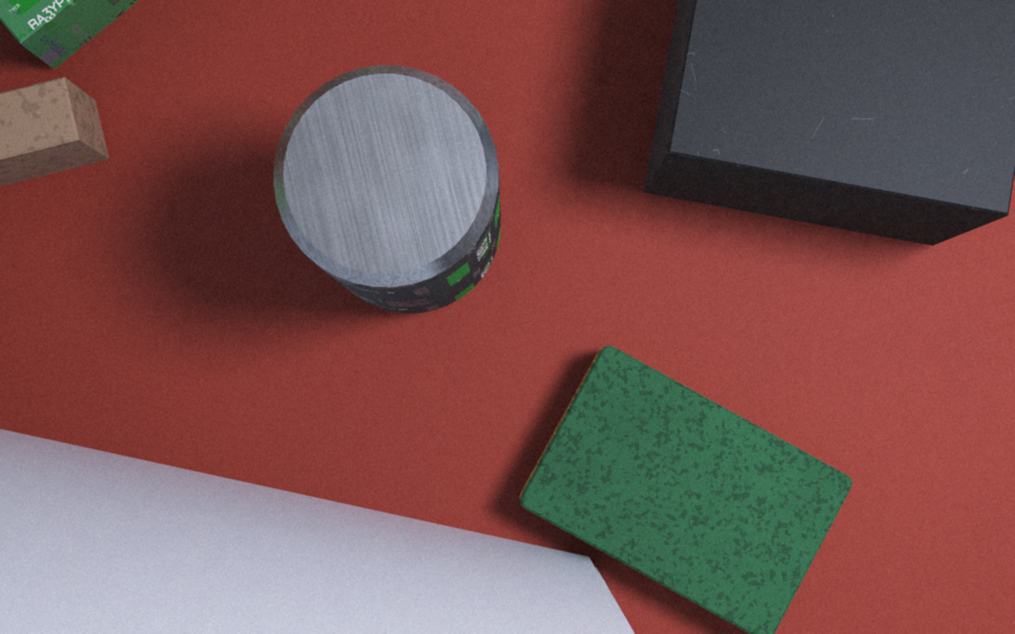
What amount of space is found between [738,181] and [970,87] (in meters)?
0.086

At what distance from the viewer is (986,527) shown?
49.1 cm

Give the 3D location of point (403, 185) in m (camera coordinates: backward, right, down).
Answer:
(-0.391, -0.034, -0.043)

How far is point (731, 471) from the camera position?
1.538 ft

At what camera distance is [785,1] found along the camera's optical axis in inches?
16.91

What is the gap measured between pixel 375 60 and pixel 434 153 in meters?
0.131

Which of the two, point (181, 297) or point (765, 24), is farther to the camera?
point (181, 297)

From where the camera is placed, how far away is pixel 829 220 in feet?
1.602

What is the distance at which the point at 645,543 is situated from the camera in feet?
1.530

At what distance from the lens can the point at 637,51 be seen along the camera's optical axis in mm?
507

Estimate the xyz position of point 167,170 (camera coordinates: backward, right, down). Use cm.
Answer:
(-50.3, -14.2, -6.1)

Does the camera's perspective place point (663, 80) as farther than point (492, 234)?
Yes

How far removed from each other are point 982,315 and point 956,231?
53 millimetres

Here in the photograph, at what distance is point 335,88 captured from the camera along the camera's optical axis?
39.4cm

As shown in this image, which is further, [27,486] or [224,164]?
[224,164]

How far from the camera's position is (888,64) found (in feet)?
1.403

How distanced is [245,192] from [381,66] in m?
0.128
